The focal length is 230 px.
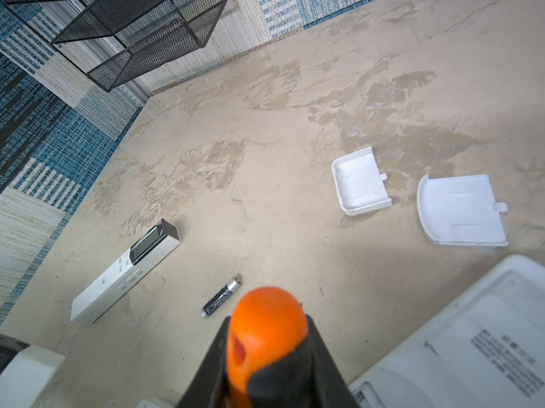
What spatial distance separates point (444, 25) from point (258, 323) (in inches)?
13.25

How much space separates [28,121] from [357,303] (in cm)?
70.2

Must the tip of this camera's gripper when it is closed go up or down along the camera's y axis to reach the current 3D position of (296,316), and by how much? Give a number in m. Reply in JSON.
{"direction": "up", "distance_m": 0.020}

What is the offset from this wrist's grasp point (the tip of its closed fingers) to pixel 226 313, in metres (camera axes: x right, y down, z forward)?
(-0.038, 0.042, 0.110)

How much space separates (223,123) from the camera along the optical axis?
0.364 meters

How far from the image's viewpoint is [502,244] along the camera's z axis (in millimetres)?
141

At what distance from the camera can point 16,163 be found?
0.464 m

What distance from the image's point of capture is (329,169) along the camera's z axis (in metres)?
0.228

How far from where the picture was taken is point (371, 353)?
146 mm

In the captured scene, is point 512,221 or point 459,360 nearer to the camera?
point 459,360

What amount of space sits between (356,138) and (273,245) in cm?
12.9

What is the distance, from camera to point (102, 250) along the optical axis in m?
0.354

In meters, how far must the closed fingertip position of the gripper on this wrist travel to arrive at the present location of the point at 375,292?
0.099

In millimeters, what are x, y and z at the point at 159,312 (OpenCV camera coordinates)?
(-119, 106, 240)

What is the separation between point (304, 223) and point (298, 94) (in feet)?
0.599

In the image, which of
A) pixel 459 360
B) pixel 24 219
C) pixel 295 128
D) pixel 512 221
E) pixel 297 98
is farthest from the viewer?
pixel 24 219

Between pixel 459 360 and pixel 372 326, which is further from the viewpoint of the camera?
pixel 372 326

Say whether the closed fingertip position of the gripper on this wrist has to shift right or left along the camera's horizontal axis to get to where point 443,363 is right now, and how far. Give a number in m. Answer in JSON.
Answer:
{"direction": "right", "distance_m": 0.089}

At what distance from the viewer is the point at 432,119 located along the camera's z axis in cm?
20.2

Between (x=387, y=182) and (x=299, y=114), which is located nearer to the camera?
(x=387, y=182)

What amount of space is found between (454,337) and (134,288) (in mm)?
306

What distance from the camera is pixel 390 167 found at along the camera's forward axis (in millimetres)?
199

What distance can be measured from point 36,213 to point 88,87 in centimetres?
31.0

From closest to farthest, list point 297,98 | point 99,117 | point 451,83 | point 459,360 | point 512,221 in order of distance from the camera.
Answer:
1. point 459,360
2. point 512,221
3. point 451,83
4. point 297,98
5. point 99,117

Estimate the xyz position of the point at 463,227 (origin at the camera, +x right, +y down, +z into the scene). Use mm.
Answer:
(124, 14, 153)

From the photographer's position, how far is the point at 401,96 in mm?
230

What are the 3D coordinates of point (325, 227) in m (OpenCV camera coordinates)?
(0.046, 0.019, 0.200)
